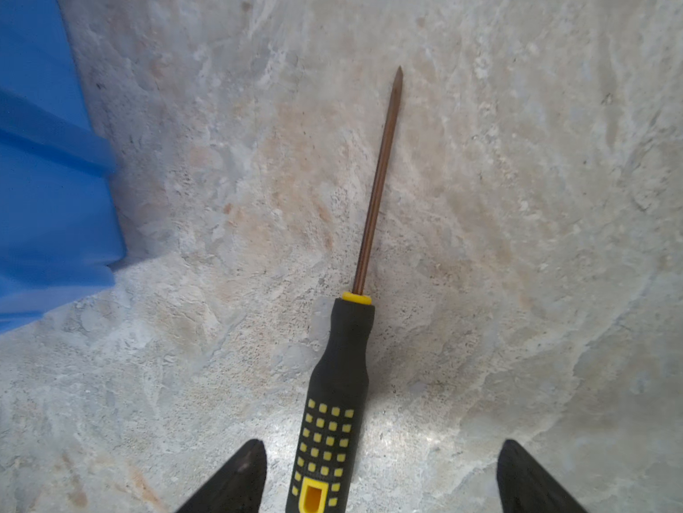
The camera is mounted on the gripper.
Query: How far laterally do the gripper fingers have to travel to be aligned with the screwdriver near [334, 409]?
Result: left: 0.020 m
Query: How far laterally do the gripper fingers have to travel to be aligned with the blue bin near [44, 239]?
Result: left: 0.136 m
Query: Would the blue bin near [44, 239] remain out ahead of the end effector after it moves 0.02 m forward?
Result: yes
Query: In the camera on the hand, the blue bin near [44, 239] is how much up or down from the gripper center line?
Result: up: 0.047 m
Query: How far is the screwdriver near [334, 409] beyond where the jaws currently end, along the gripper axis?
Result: 0.020 m
